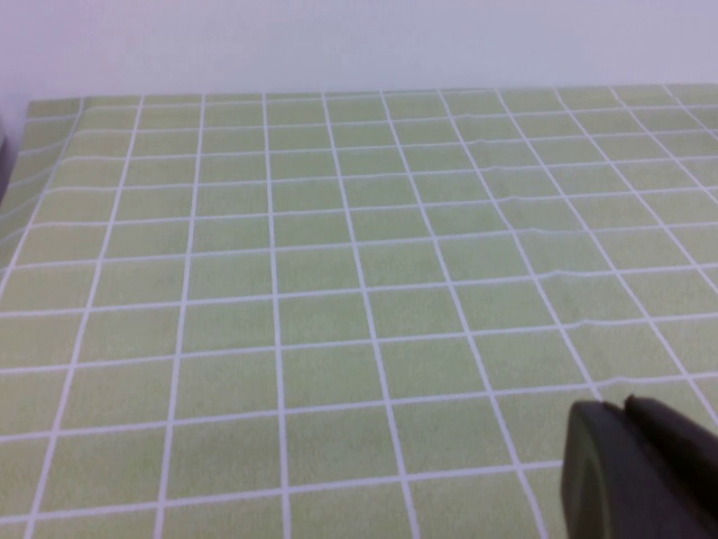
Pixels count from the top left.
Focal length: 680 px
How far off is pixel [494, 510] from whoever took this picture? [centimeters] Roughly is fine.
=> Seen from the camera, pixel [494, 510] lies at a depth of 31cm.
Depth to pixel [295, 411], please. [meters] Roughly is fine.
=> Pixel [295, 411] sits 0.35m from the camera.
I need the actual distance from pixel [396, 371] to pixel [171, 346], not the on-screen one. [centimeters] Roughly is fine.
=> The direct distance between pixel [396, 371] and pixel [171, 346] works out to 13cm.
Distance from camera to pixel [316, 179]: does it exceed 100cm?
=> no
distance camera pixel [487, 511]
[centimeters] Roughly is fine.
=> Seen from the camera, pixel [487, 511] lies at a depth of 31cm.
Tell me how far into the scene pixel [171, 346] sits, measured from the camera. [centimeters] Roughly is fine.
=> Relative to the camera, pixel [171, 346] sits at a depth of 38cm.
